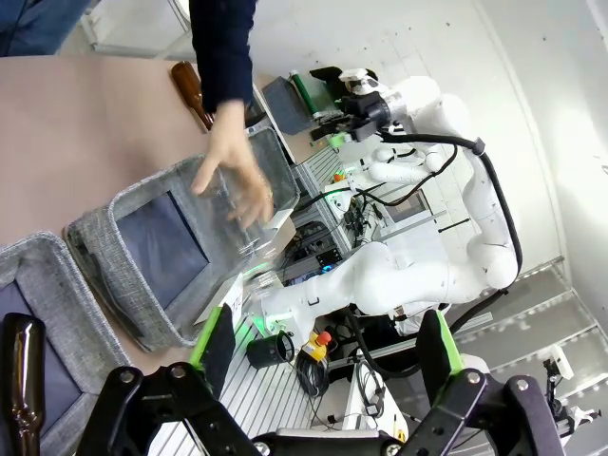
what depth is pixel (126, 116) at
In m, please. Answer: 0.581
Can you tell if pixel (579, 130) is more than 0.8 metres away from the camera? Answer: Yes.
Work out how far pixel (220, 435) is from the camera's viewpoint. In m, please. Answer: 0.075
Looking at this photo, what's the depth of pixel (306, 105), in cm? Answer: 193.7
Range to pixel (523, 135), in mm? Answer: 2754
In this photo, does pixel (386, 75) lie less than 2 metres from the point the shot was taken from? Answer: No.
